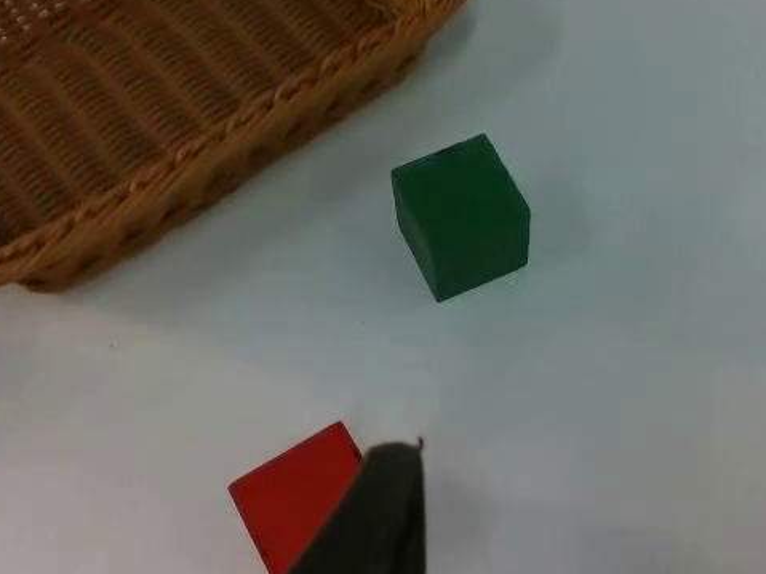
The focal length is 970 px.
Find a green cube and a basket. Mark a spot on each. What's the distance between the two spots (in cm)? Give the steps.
Green cube: at (462, 216), depth ≈ 42.5 cm
Basket: at (181, 43), depth ≈ 53.3 cm
Difference in the image plane ≈ 18.1 cm
Depth difference = 53.3 - 42.5 = 10.8 cm
Total distance = sqrt(difference in the image plane^2 + depth difference^2) = sqrt(18.1^2 + 10.8^2) = 21.1 cm
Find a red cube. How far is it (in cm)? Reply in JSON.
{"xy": [295, 494], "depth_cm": 36.7}
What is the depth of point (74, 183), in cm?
48.6
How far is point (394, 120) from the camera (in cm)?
51.7
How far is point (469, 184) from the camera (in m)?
0.433
